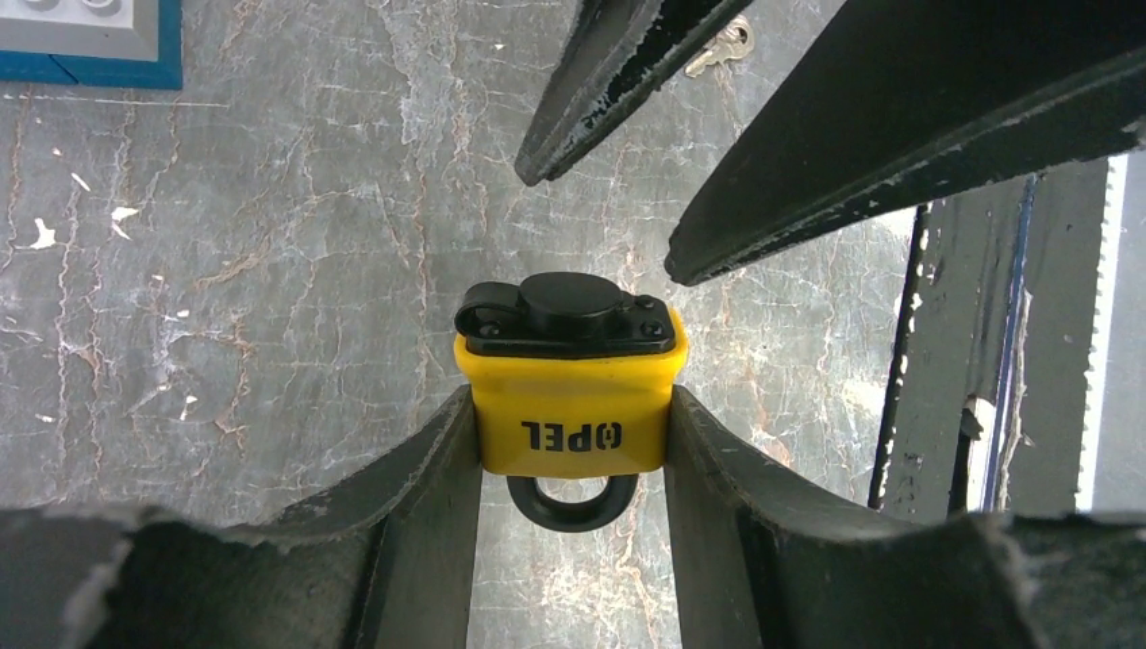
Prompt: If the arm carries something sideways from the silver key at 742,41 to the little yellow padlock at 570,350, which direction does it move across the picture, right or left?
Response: left

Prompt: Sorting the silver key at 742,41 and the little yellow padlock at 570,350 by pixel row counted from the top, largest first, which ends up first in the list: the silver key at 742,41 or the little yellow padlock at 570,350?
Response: the little yellow padlock

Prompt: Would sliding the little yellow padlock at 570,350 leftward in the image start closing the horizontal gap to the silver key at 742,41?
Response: no

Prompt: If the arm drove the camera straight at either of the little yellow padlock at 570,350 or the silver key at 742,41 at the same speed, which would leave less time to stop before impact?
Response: the little yellow padlock

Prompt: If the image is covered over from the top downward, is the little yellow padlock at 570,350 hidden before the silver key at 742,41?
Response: no

